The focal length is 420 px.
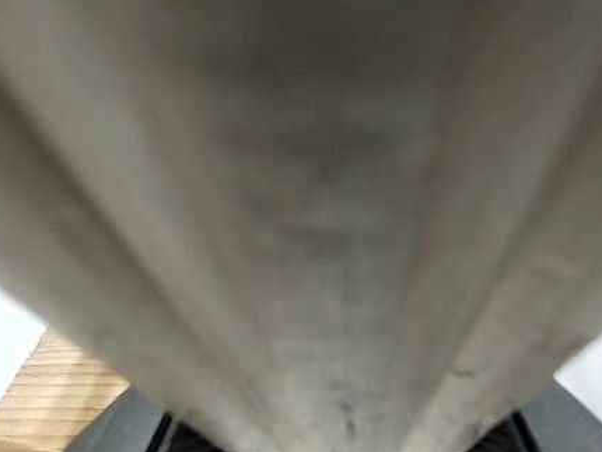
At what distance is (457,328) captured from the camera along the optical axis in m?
0.046

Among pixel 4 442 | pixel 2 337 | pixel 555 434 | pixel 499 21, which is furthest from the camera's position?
pixel 2 337

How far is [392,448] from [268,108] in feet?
0.189

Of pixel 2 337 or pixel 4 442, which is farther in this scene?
pixel 2 337

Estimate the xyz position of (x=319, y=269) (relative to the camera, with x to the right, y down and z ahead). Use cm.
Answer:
(0.2, 0.4, 4.1)

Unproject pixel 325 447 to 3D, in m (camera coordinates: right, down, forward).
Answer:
(0.004, 0.036, 0.065)

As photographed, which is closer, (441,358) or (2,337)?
(441,358)

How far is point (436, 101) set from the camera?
0.033m

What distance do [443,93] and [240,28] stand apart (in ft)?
0.050

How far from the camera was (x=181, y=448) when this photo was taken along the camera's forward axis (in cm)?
6.2

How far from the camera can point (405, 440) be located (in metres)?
0.063

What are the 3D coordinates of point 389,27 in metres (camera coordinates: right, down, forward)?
(0.006, -0.013, 0.031)

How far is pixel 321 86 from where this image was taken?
3.3 cm

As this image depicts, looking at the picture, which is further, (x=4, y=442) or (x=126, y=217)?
(x=4, y=442)

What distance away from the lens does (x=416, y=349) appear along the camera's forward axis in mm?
48

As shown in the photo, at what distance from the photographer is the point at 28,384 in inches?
8.74

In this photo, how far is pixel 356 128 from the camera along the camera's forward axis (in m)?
0.034

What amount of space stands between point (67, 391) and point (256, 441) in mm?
180

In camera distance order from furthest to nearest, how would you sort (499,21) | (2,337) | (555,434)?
(2,337), (555,434), (499,21)

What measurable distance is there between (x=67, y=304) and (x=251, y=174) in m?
0.025

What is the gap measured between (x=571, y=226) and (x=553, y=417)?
3.5 centimetres

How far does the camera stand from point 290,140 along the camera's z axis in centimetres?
3.5
